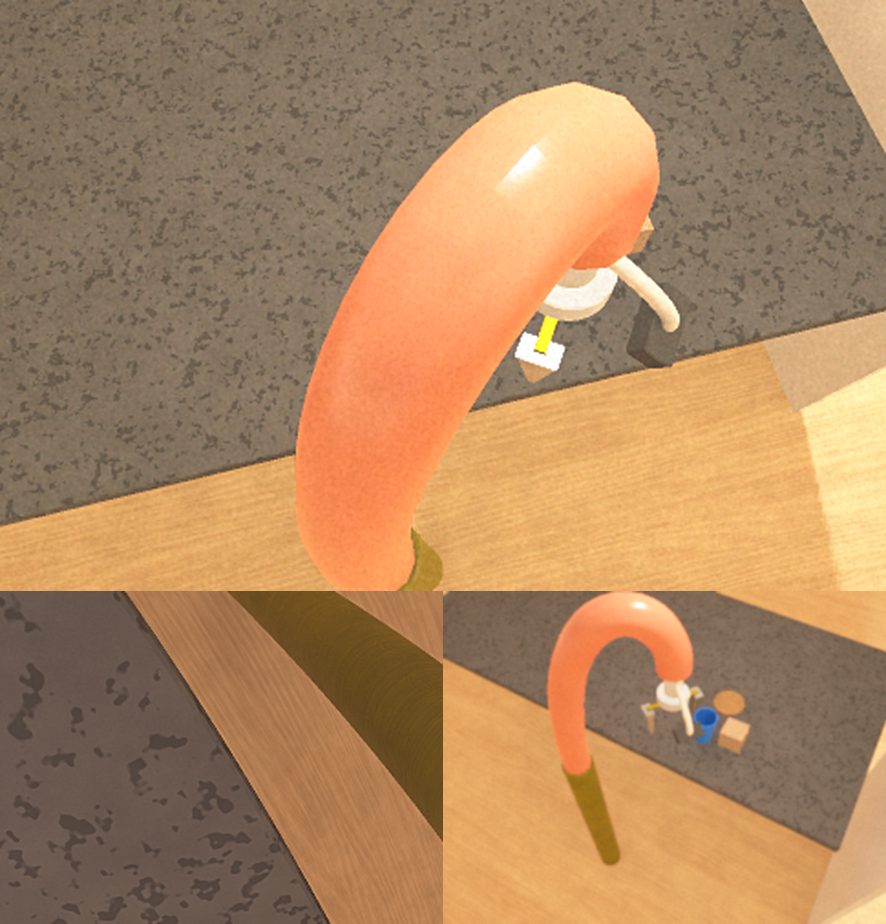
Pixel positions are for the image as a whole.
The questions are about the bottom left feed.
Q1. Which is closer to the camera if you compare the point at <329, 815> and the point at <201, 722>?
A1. The point at <201, 722>

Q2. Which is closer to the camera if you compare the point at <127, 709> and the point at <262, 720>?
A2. The point at <127, 709>

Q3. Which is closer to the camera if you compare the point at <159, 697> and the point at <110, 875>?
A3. The point at <159, 697>

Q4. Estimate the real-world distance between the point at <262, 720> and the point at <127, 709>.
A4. 36.0 inches

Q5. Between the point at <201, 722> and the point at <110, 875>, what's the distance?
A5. 3.4 inches

